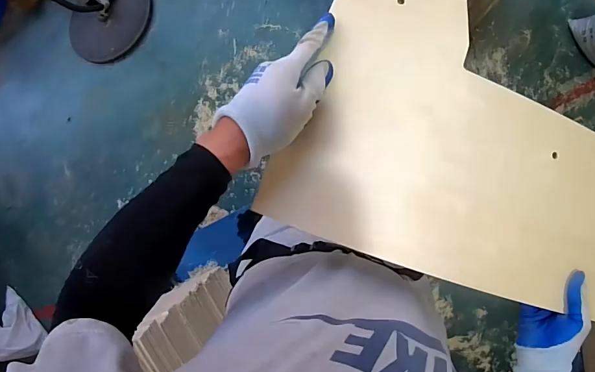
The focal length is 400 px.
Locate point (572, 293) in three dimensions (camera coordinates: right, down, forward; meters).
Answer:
(0.312, 0.133, 0.368)

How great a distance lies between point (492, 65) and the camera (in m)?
1.375

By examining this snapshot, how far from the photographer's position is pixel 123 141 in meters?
1.507

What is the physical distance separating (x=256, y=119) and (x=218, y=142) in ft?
0.133

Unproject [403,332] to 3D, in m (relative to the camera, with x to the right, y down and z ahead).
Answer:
(0.090, 0.131, 0.325)

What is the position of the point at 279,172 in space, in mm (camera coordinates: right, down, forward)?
(-18, -13, 399)

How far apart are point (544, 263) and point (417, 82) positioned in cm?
25.3

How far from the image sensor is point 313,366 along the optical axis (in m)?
0.241

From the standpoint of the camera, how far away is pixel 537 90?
1364 mm

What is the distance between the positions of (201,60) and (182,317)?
0.947 meters

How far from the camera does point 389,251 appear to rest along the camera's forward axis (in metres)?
0.392

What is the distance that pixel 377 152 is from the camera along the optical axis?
387 millimetres

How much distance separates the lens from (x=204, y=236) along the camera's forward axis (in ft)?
4.835

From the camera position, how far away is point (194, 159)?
1.155ft

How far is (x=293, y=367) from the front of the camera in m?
0.236
